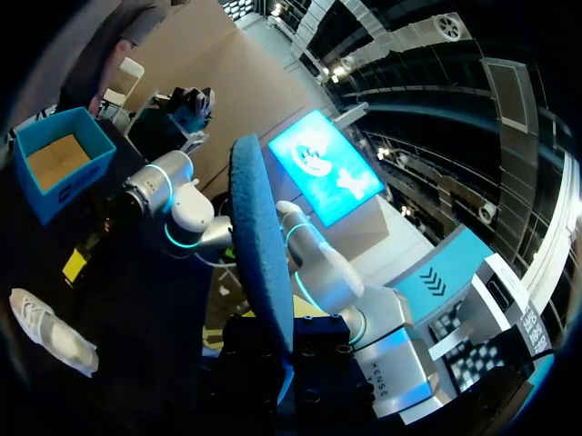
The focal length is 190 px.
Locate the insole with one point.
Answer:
[261, 244]

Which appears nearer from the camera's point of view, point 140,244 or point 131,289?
point 131,289

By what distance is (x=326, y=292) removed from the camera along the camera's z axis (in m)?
0.311

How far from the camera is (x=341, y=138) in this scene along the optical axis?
5.201 ft

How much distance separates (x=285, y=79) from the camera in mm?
1743

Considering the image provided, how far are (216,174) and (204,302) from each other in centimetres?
184.9

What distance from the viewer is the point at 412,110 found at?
3719mm

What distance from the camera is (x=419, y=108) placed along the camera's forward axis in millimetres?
3474

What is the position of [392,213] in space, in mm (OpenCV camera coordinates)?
(1840, -173, 3099)

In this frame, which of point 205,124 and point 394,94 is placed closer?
point 205,124

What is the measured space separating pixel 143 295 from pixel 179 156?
432 mm

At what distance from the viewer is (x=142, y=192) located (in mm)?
268

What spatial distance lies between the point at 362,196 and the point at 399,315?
4.190ft

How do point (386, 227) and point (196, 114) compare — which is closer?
point (196, 114)

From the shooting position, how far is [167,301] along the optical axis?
510 mm

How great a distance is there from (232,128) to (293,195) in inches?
41.91

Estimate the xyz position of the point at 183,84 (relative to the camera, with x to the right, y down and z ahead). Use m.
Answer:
(-1.267, -1.643, 1.588)

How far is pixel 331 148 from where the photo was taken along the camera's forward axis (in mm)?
1626
